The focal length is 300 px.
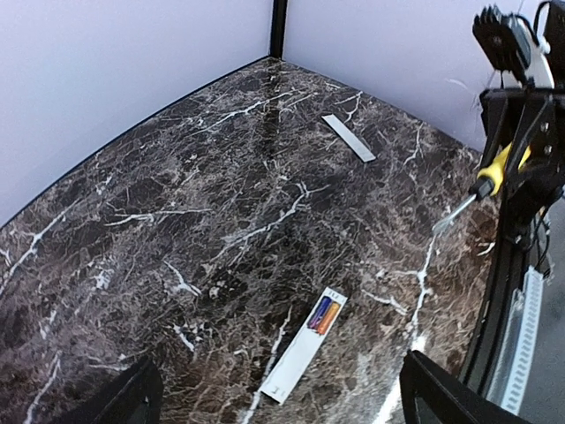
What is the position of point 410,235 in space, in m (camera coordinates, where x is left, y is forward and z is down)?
(-0.211, 0.442, 0.035)

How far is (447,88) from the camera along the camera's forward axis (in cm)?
62.6

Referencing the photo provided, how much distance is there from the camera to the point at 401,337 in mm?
341

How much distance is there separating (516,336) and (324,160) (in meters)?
0.44

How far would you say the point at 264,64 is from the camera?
30.11 inches

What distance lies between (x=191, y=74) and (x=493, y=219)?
0.73 m

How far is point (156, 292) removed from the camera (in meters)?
0.36

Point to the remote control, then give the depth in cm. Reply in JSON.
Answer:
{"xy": [300, 354], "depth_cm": 30.5}

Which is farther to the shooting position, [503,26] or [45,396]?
[45,396]

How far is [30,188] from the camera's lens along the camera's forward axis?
0.44 metres

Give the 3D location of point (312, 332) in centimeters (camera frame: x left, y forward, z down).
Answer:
(-4.2, 32.3, 13.5)

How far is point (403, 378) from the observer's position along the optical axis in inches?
3.53

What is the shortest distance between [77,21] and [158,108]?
0.28 m

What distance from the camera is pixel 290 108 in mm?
631

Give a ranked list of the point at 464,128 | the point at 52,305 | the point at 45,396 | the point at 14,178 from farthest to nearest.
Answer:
the point at 464,128
the point at 14,178
the point at 52,305
the point at 45,396

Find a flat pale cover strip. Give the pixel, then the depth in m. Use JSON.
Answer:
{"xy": [349, 138], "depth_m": 0.577}

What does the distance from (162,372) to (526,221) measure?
0.67m

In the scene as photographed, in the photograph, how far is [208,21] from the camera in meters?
0.60

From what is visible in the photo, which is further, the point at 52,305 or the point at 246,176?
the point at 246,176
